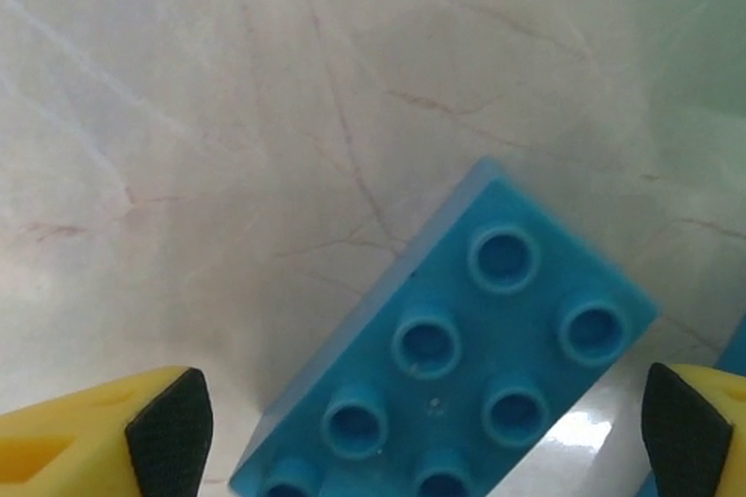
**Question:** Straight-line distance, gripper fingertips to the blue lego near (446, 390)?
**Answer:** 10 mm

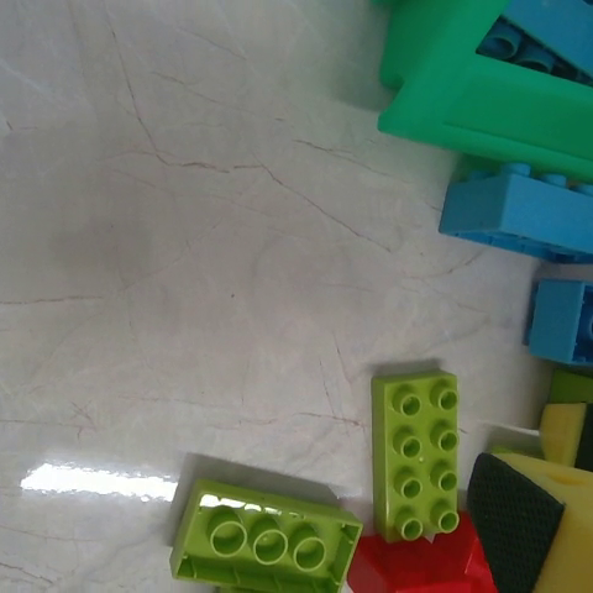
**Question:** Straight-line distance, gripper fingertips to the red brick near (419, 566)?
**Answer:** 124 mm

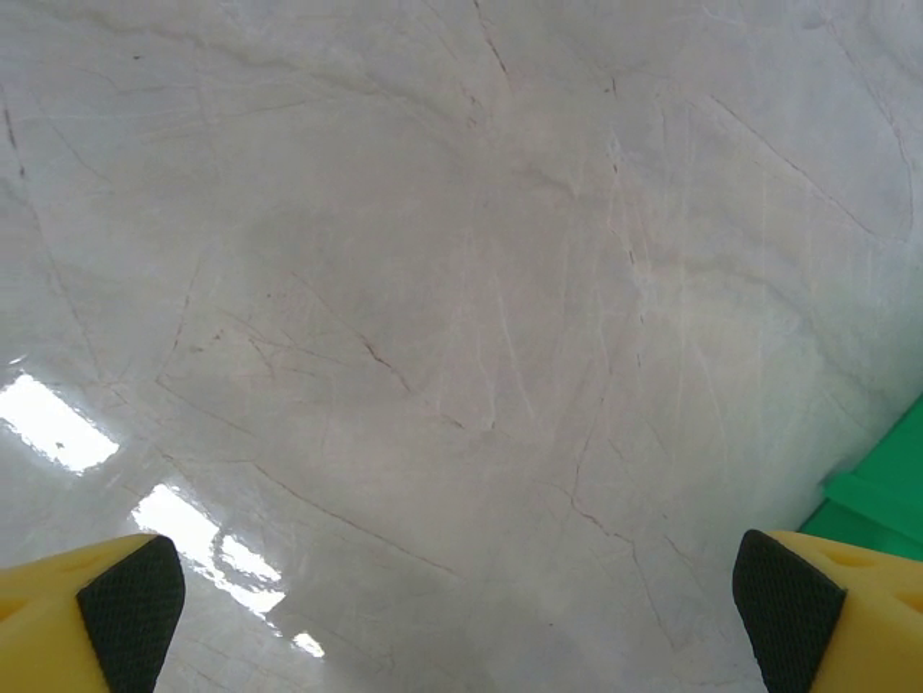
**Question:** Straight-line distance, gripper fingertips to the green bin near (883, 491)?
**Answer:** 214 mm

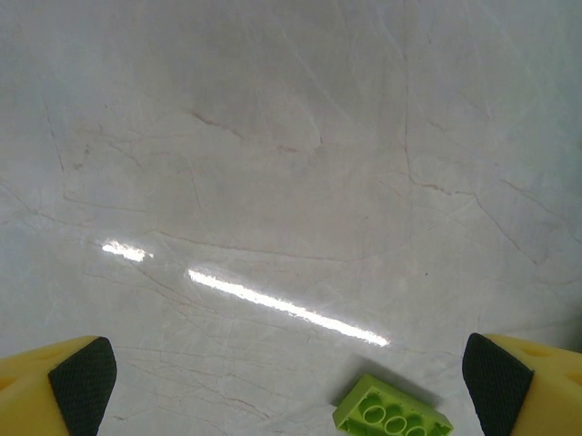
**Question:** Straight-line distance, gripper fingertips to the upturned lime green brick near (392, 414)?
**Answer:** 135 mm

